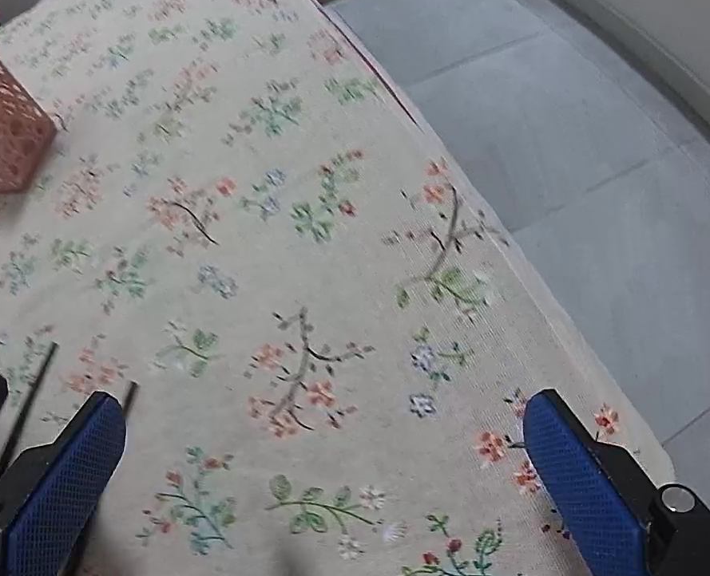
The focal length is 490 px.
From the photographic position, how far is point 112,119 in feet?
1.066

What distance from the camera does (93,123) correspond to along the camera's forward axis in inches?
13.02

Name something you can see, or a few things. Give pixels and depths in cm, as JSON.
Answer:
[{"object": "worktop", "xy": [246, 186], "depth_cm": 25.6}]

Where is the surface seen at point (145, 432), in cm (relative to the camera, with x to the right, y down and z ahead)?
(-9.5, 6.8, 20.6)

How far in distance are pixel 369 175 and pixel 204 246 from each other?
0.092 meters

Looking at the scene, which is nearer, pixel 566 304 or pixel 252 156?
pixel 252 156

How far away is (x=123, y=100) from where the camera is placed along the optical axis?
33.2 cm

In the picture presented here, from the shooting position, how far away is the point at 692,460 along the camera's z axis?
0.408m

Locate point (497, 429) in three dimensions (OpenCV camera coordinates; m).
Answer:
(0.053, 0.052, 0.171)

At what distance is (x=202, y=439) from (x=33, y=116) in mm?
305

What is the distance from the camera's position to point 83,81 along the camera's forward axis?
0.366 m

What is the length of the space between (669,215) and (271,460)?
571 mm

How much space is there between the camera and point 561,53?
674mm

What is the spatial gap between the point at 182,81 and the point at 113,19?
19.3cm

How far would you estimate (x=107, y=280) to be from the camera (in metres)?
0.253

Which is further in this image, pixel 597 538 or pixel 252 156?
pixel 252 156

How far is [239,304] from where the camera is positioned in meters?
0.224

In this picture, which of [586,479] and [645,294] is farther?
[645,294]
